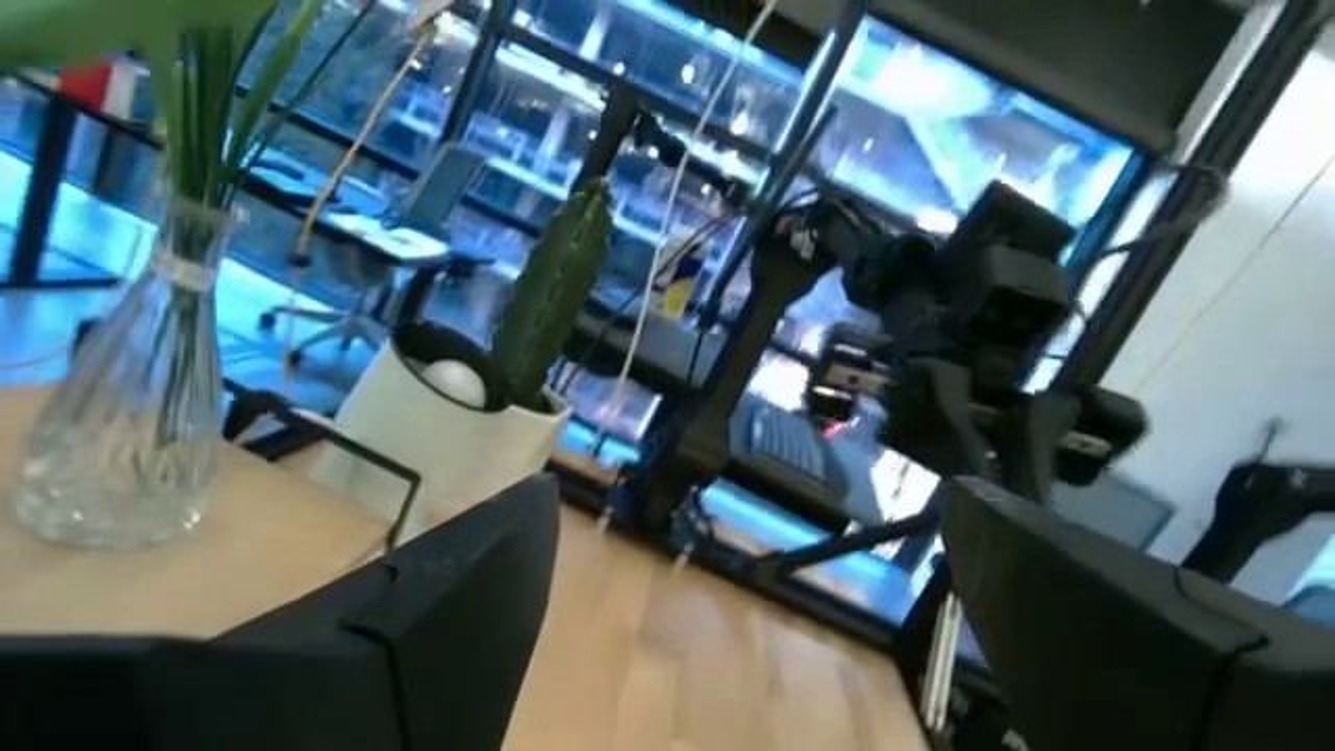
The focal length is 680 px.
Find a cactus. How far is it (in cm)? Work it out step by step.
Pixel: (553, 288)
Opposite edges: (519, 276), (583, 301)
Span in the image = √((583 − 519)² + (301 − 276)²) = 69 px
Real span ≈ 6.8 cm
Distance from the camera = focal length × real span ÷ span in the image = 680 × 6.8 ÷ 69 = 67.0 cm
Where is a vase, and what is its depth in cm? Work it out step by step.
Pixel: (122, 449)
Opposite edges: (99, 548), (185, 201)
Span in the image = √((185 − 99)² + (548 − 201)²) = 357 px
Real span ≈ 14.7 cm
Distance from the camera = focal length × real span ÷ span in the image = 680 × 14.7 ÷ 357 = 28.0 cm
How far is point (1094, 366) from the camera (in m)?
0.74
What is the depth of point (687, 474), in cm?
81.7
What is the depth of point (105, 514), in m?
0.27
